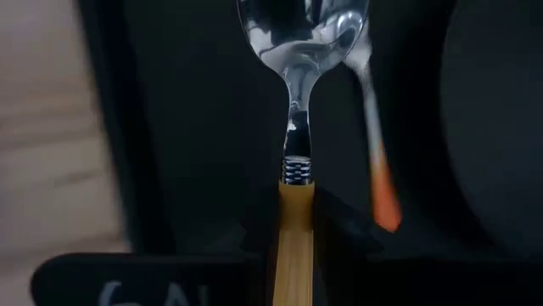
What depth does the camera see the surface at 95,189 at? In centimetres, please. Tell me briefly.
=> About 16.3 centimeters.
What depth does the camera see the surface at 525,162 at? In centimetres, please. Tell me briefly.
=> About 22.9 centimeters.
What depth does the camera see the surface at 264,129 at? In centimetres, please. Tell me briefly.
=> About 18.6 centimeters.
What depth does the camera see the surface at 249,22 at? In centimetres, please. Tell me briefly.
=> About 10.7 centimeters.
